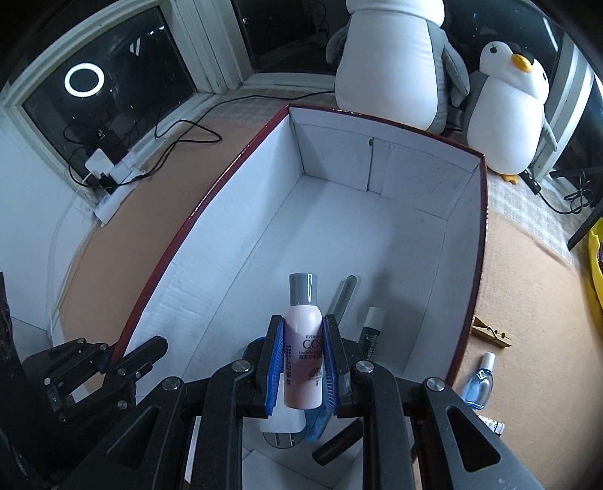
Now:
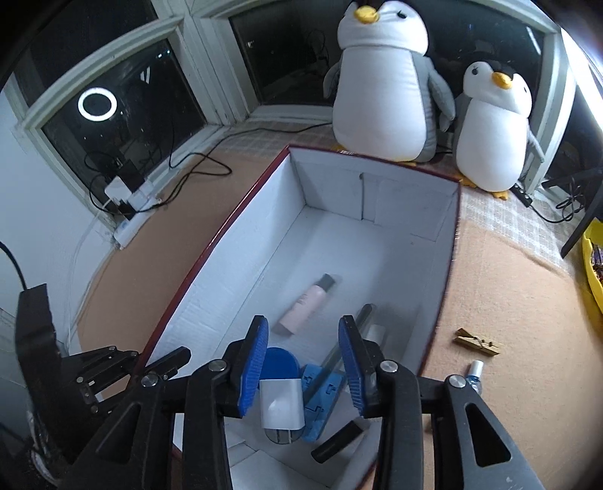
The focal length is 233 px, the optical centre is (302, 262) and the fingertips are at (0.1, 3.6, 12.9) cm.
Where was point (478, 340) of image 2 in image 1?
[491, 331]
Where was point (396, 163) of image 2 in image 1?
[412, 129]
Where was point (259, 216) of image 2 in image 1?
[251, 183]
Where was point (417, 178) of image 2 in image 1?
[434, 148]
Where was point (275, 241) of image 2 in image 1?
[269, 213]
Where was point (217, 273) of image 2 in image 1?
[201, 250]
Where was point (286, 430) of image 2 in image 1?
[287, 433]
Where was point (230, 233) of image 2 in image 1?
[216, 203]
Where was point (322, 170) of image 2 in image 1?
[325, 134]
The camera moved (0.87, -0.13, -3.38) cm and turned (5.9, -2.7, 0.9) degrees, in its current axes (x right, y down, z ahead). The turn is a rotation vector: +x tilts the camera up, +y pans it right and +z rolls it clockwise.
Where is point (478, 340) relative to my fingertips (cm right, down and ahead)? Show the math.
Match in image 1: (491, 331)
Lens distortion: too large to triangulate
Estimated depth ≈ 17.9 cm
Right of the camera ≈ 18.0 cm
Down from the camera ≈ 8.1 cm
Offset = (right, down, depth) - fingertips = (18.0, 8.1, 17.9) - (0.1, 3.6, 12.9) = (17.9, 4.5, 5.0) cm
Between the fingers? no
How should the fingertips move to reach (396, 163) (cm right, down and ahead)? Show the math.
Match in image 1: (412, 129)
Lens distortion: too large to triangulate
Estimated depth ≈ 19.6 cm
Right of the camera ≈ 9.0 cm
Down from the camera ≈ -9.5 cm
Offset = (right, down, depth) - fingertips = (9.0, -9.5, 19.6) - (0.1, 3.6, 12.9) = (8.9, -13.1, 6.7) cm
Between the fingers? no
